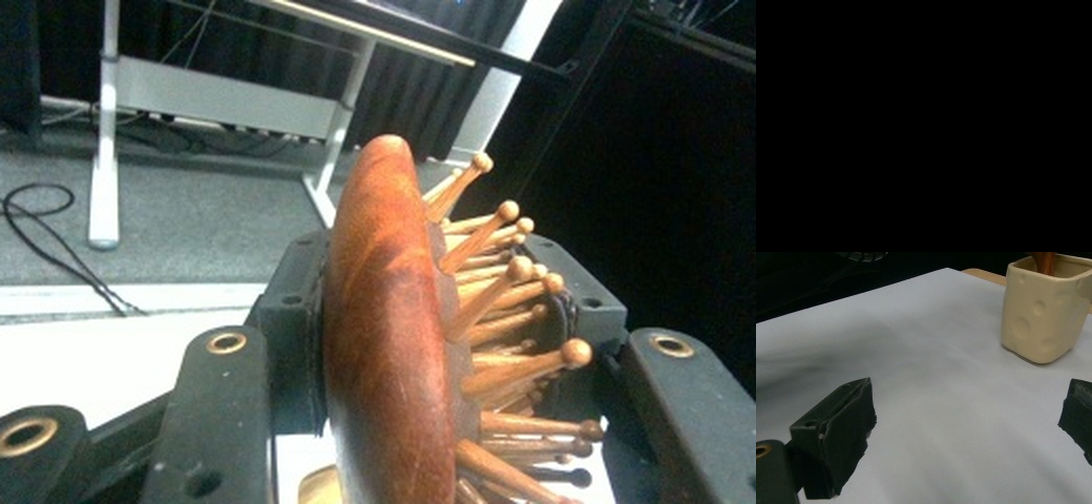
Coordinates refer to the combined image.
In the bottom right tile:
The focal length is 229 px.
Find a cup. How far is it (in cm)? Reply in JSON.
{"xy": [1049, 310], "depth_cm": 24.1}
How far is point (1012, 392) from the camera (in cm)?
26.2
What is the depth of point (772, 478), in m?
0.051
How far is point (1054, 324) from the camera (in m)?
0.250
